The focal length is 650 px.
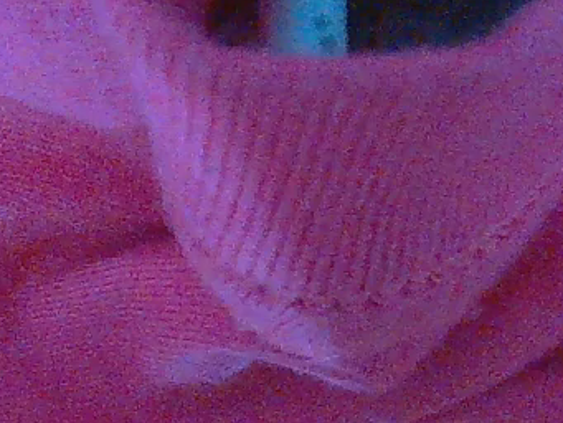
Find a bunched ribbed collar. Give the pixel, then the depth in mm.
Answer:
[324, 237], 59 mm

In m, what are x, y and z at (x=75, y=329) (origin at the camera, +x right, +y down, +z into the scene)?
(-0.022, 0.013, 0.071)

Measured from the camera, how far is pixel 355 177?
5.6 cm

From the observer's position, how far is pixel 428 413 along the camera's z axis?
7.1 cm

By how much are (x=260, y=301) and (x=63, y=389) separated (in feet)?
0.088

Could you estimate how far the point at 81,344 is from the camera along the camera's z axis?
0.071 metres

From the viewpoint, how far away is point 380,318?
0.203 ft

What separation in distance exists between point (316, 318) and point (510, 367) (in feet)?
0.076

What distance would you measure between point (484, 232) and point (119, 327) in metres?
0.039

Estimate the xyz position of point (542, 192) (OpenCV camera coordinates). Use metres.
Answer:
(0.024, -0.002, 0.060)

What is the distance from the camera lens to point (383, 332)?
0.063 meters

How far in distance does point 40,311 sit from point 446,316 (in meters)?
0.044

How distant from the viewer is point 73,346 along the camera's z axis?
7.1 cm

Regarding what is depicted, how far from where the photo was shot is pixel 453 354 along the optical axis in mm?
69

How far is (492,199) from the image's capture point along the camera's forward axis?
0.059 metres
